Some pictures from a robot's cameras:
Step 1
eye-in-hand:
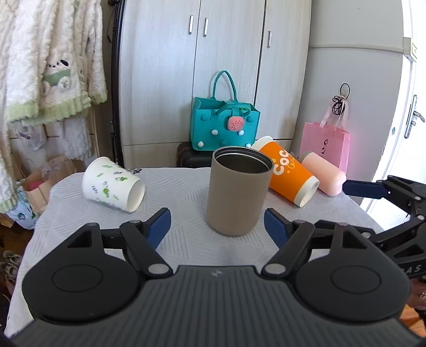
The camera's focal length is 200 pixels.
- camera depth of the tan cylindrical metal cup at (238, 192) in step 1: 22cm
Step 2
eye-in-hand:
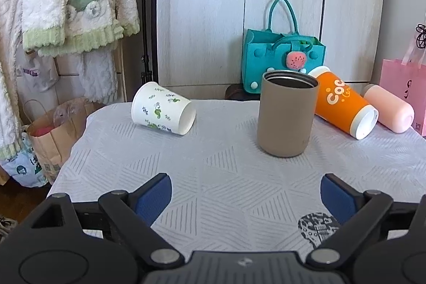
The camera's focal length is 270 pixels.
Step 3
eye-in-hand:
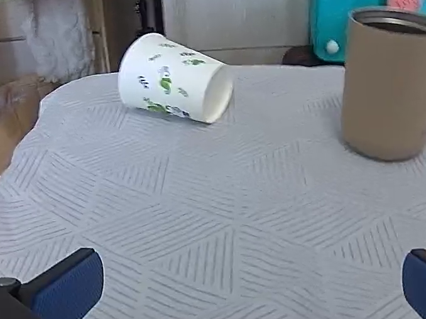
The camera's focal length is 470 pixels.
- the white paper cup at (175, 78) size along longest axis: 10cm
